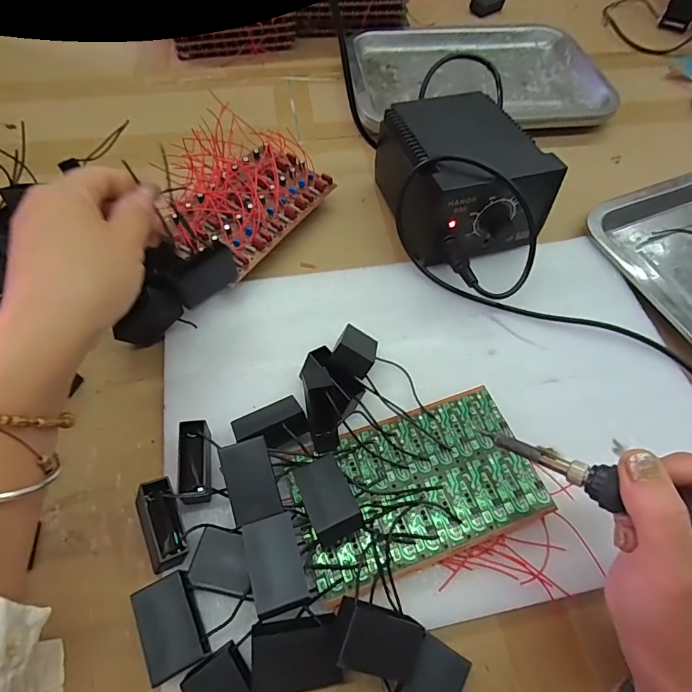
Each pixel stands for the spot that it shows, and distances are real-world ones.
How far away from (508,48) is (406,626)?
28.28 inches

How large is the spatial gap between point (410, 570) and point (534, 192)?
0.30 meters

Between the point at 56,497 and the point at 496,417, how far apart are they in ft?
1.02

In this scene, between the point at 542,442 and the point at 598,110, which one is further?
the point at 598,110

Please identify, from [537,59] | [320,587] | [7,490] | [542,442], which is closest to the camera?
[7,490]

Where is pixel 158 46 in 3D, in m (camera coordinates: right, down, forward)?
(-0.266, -0.425, 0.606)

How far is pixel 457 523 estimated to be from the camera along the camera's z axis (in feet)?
0.89

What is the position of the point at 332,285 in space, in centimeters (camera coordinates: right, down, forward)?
(-1.2, -5.3, 37.6)

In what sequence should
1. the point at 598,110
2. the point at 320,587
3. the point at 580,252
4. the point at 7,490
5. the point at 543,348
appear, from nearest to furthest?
the point at 7,490
the point at 320,587
the point at 543,348
the point at 580,252
the point at 598,110

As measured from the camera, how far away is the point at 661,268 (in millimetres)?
412

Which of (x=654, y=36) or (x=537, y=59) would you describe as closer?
(x=537, y=59)

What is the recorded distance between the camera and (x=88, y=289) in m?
0.20

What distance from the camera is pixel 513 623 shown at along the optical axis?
0.26 meters

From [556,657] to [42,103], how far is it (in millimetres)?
765

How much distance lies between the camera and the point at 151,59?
1.953ft

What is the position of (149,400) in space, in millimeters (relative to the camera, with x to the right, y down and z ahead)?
(-151, 42, 329)

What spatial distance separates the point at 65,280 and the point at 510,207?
327mm

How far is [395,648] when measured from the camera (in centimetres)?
23.2

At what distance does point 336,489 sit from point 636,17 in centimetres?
89.6

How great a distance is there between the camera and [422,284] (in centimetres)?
37.8

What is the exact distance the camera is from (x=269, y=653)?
228 millimetres

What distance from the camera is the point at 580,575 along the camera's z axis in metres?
0.27

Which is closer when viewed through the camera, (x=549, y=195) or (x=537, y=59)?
(x=549, y=195)
